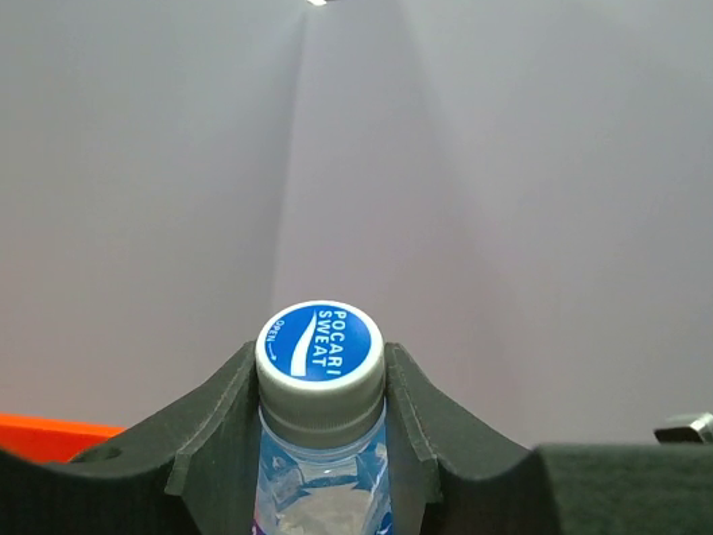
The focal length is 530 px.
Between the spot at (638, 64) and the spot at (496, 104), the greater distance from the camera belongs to the spot at (496, 104).
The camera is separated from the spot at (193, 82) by 79cm.
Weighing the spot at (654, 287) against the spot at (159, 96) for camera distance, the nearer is the spot at (654, 287).
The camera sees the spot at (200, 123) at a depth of 81cm.
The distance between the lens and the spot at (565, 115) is 69cm.
